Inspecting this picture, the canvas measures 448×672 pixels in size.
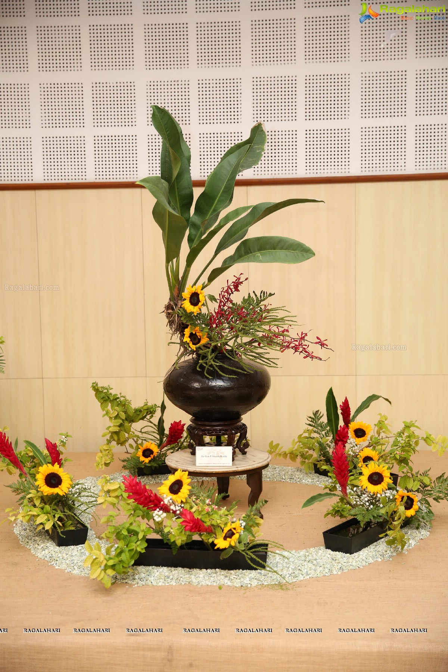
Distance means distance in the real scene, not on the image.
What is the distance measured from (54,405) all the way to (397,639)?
2.63 m

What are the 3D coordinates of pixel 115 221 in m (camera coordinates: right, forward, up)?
(-0.66, 3.27, 0.70)

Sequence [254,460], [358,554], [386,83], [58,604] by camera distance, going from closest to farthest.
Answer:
1. [58,604]
2. [358,554]
3. [254,460]
4. [386,83]

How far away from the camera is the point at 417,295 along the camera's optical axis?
10.7 feet

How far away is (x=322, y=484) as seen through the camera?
2490 mm

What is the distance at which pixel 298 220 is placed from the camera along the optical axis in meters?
3.25

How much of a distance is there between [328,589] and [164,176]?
1.63m

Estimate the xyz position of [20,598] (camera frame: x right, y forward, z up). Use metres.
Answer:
(-0.56, 1.46, -0.72)

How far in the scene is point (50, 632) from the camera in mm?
1274

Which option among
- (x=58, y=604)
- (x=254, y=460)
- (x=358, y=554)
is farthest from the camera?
(x=254, y=460)

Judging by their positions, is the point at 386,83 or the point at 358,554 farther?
the point at 386,83

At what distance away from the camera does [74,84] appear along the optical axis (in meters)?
3.23

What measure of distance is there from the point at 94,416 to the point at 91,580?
190cm

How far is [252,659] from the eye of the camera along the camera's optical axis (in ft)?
3.99

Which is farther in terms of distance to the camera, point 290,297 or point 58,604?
point 290,297

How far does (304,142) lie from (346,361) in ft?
4.46

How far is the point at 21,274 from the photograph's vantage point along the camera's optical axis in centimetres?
331

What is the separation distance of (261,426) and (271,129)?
1.83 meters

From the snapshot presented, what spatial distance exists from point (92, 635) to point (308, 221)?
258 centimetres

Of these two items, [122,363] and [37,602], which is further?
[122,363]

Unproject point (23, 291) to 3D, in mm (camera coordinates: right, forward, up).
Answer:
(-1250, 3322, 278)

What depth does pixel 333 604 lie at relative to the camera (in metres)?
1.40

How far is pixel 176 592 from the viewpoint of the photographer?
4.83 feet
